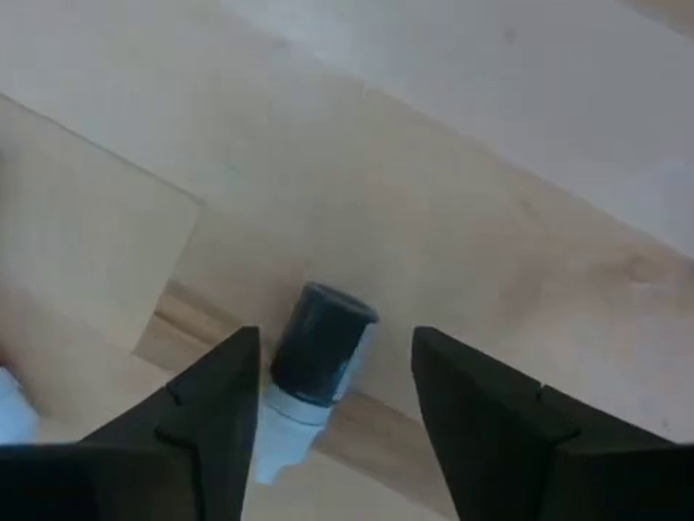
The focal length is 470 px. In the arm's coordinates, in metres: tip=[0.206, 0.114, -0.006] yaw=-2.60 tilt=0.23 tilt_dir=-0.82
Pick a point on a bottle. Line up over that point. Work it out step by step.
Bottle: pixel (327, 337)
Going straight down, the gripper lands at: (336, 342)
Gap right in the picture: about -0.003 m
Gap up in the picture: about 0.002 m
Picture right, in the arm's axes = (cos(yaw), sin(yaw)) = (cos(-2.60), sin(-2.60)) = (-0.857, -0.516)
Picture up, in the arm's axes = (-sin(yaw), cos(yaw)) = (0.516, -0.857)
Move = gap right * picture right + gap up * picture up = -0.003 * (-0.857, -0.516) + 0.002 * (0.516, -0.857) = (0.004, 0.000) m
Target = tip + move = (0.206, 0.114) + (0.004, 0.000) = (0.210, 0.114) m
Length of the move = sqrt(0.004^2 + 0.000^2) = 0.004 m
Lined up to begin with (within 0.02 m)? 0.004 < 0.02, so yes
